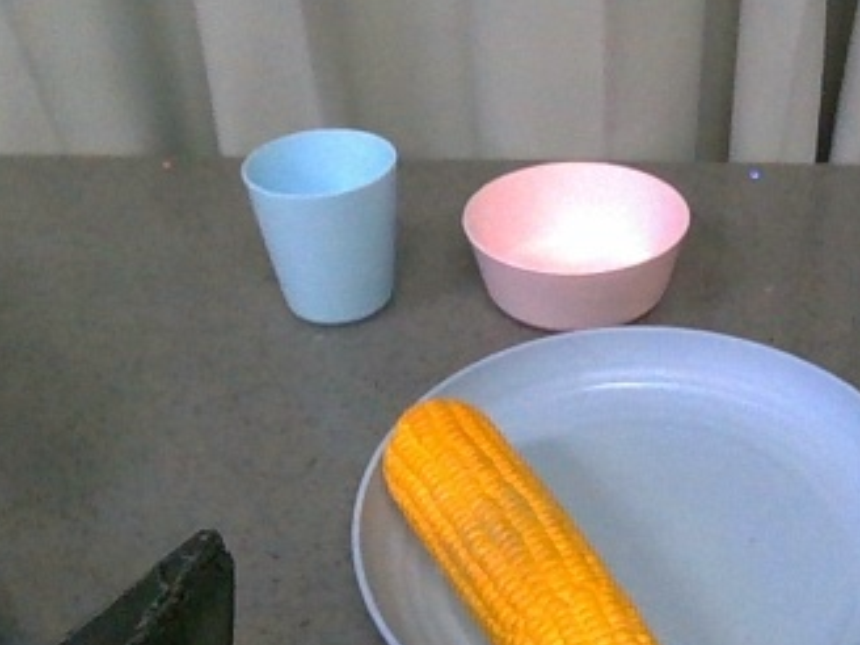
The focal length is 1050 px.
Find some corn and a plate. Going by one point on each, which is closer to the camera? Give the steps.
Corn: pixel (488, 520), depth ≈ 36.2 cm
Plate: pixel (769, 517), depth ≈ 42.5 cm
Depths: 36.2 < 42.5
Answer: corn
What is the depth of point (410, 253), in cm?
61.3
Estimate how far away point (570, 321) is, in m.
0.532
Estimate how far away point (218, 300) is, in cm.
57.3
